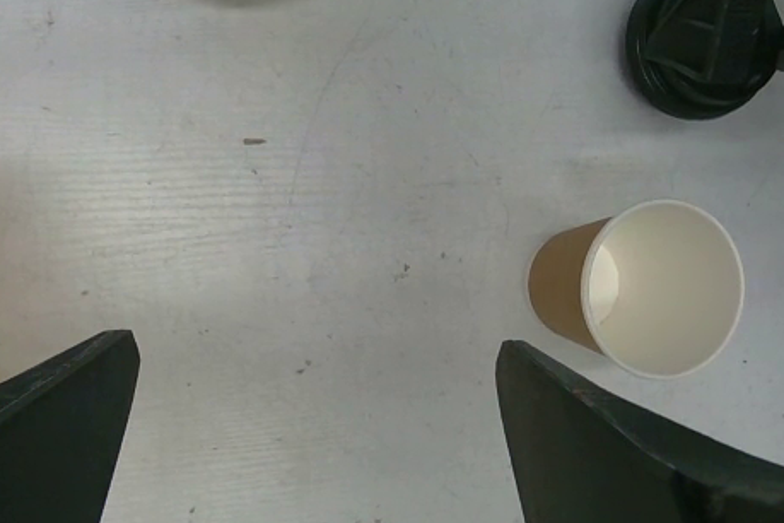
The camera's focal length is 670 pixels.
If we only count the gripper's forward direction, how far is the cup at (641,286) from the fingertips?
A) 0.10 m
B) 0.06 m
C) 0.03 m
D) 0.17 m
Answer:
D
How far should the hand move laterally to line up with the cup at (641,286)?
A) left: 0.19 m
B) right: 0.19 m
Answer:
B
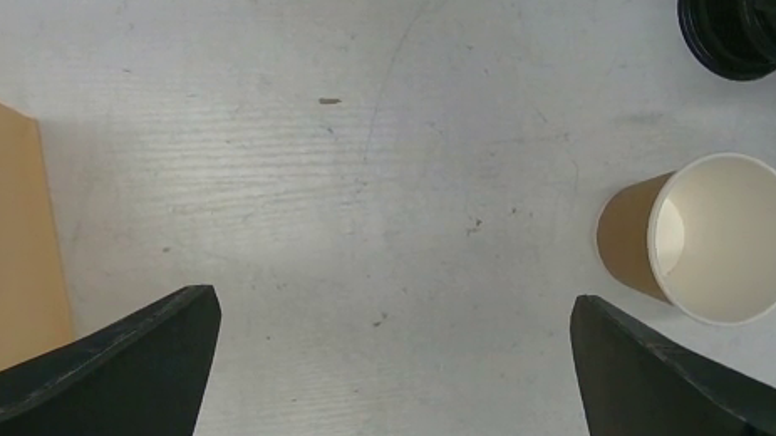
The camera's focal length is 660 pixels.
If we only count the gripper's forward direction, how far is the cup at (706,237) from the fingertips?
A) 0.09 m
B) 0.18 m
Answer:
B
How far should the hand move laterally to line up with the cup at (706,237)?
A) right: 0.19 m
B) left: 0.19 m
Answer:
A
